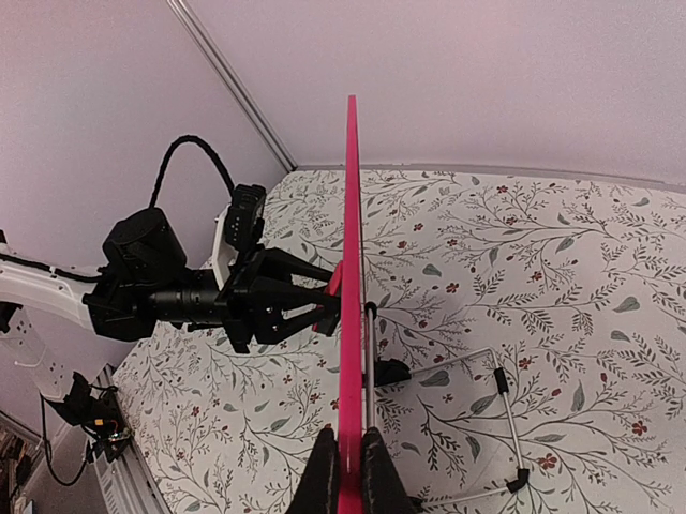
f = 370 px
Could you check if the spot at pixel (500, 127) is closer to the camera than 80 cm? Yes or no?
Yes.
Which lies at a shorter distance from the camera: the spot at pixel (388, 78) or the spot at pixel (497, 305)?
spot at pixel (497, 305)
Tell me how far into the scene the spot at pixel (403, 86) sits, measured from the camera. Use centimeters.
57.4
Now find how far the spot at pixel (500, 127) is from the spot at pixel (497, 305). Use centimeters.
29.7
